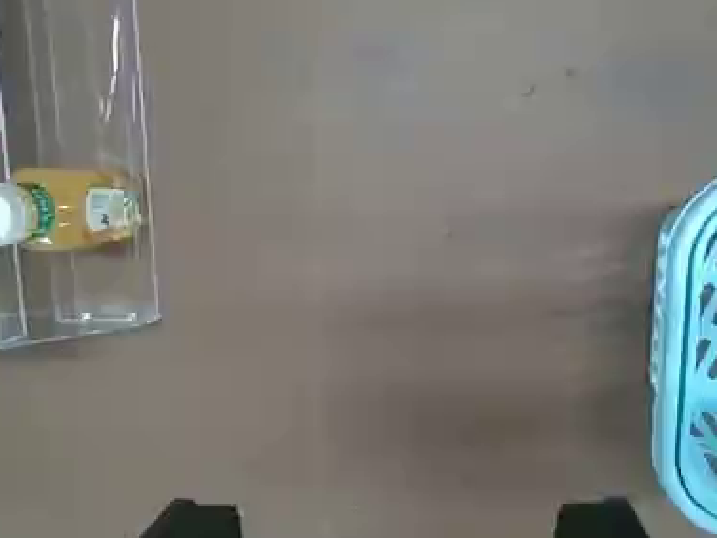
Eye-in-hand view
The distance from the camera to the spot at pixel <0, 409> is 700 millimeters.
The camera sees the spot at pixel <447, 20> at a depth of 589 millimeters.
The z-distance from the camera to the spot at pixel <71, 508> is 706 millimeters.
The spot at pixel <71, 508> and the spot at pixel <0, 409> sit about 110 millimeters from each other.
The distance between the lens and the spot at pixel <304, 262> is 637 millimeters.
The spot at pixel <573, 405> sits 621 millimeters from the camera.
